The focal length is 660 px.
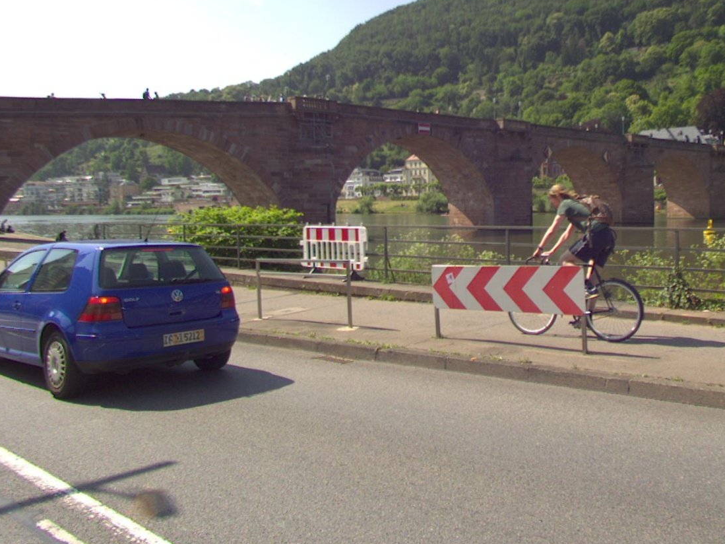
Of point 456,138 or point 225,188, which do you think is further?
point 456,138

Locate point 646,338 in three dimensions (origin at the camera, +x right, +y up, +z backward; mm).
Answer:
(3048, -697, -6811)

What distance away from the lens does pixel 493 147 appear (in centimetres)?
7559

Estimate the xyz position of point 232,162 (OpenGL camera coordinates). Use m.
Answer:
(-11.01, 9.16, -57.78)

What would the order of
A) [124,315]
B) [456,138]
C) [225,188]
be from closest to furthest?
[124,315] → [225,188] → [456,138]

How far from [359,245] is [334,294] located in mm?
1039

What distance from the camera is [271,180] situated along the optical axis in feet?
195

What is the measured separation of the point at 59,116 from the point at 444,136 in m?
37.6

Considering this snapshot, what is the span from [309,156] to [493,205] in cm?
2616

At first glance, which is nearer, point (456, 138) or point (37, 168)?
point (37, 168)

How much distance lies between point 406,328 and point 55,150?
157 ft

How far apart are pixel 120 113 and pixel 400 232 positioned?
45.6 metres

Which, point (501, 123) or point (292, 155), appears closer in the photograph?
point (292, 155)

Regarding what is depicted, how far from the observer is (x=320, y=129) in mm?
61056

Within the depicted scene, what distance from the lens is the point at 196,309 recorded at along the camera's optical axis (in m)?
6.32

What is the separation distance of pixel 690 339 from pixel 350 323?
4653mm

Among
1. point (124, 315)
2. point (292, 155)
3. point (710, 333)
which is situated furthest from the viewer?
point (292, 155)

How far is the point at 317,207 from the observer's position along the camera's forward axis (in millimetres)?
60115

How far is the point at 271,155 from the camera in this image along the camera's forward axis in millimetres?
59347

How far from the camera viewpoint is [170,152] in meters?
61.6

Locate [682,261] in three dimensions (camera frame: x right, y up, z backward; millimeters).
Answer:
(6010, 166, -11803)

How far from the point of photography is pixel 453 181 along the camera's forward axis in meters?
78.4

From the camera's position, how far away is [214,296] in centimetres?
647
